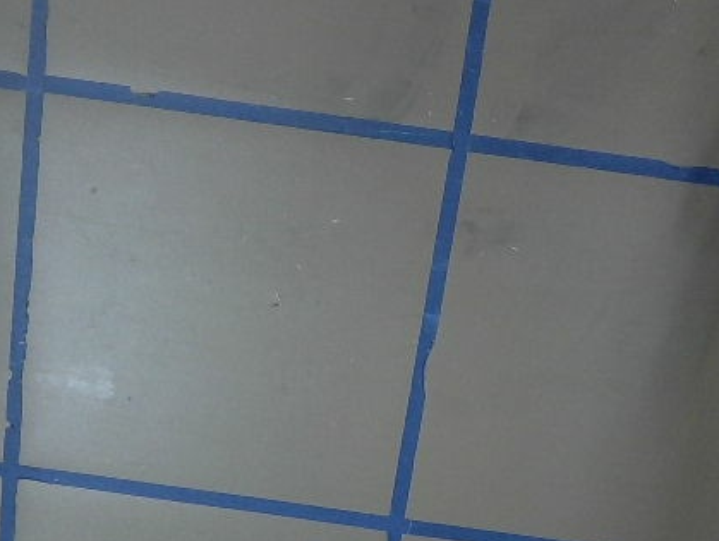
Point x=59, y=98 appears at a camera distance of 45.6 centimeters.
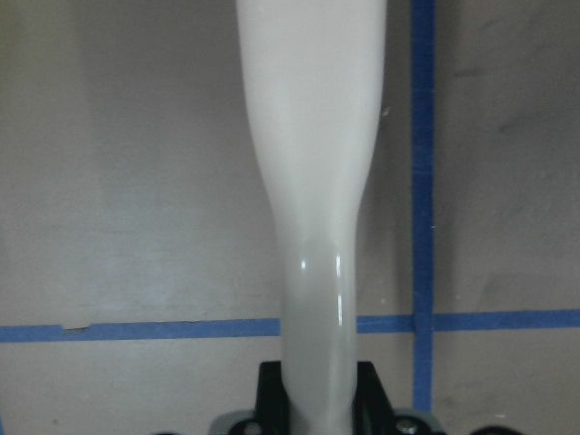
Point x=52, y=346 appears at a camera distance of 24.6 centimeters.
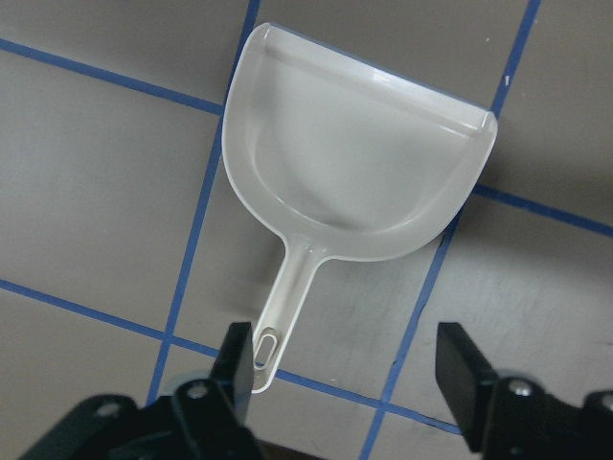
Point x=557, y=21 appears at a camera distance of 39.1 centimeters.
